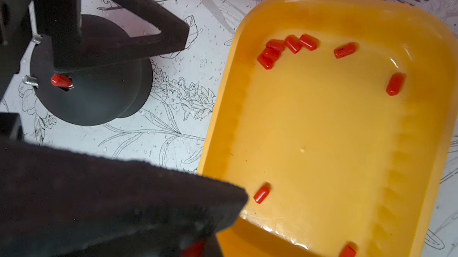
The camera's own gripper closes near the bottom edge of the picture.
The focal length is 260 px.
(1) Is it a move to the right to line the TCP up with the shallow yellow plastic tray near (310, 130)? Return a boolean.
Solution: true
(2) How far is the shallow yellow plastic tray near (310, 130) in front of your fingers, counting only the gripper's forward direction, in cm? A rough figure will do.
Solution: Close to 16cm.
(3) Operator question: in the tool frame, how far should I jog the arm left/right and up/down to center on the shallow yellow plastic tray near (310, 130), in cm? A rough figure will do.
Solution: Shift 12cm right and 6cm down.
